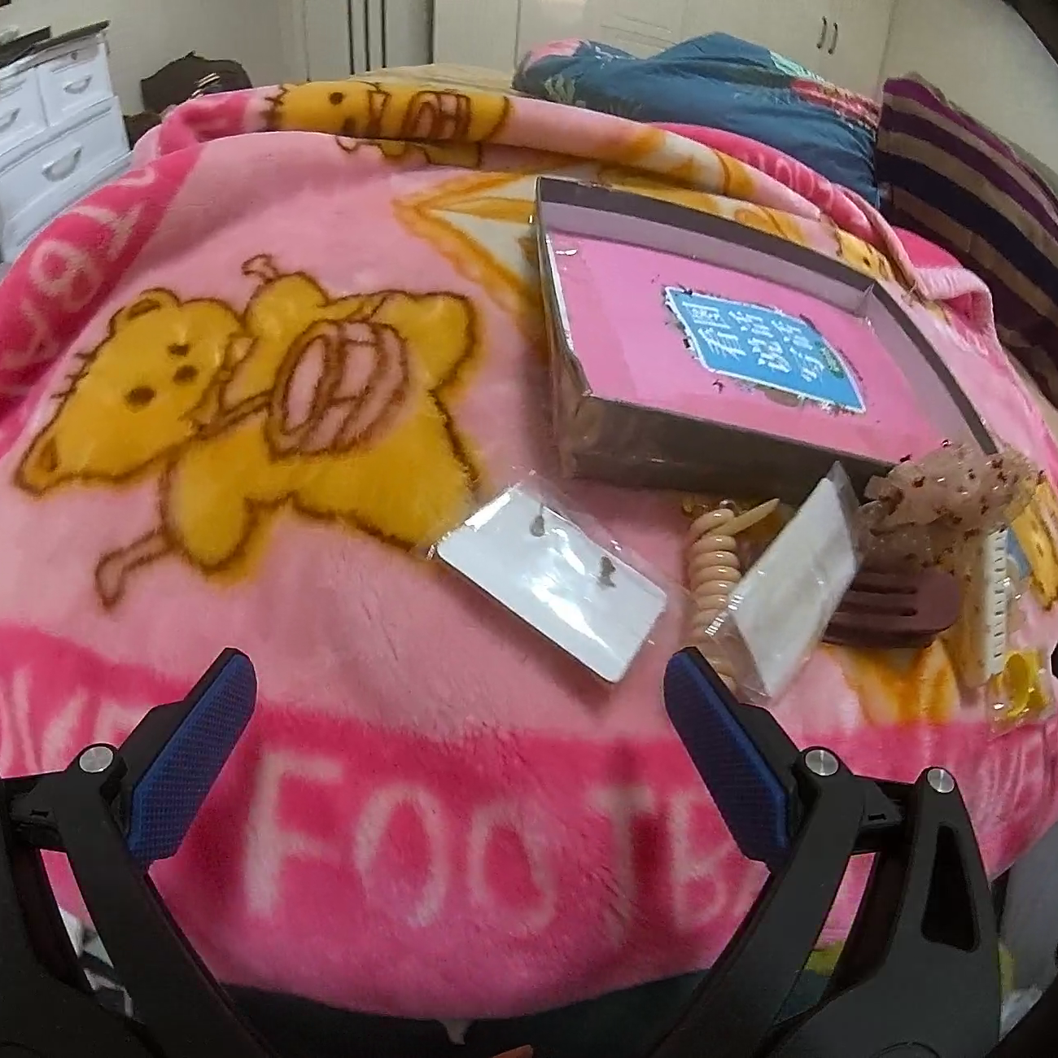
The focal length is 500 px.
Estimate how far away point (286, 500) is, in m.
0.166
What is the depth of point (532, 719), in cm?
12.9
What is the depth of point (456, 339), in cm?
22.3
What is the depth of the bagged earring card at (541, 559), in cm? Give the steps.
True size ≈ 6.5 cm
Edges: (476, 510), (647, 639)
Apparent size = sqrt((647 - 476)^2 + (639 - 510)^2) = 214 px
Depth = focal length * true size / apparent size = 500 * 6.5 / 214 = 15.2 cm
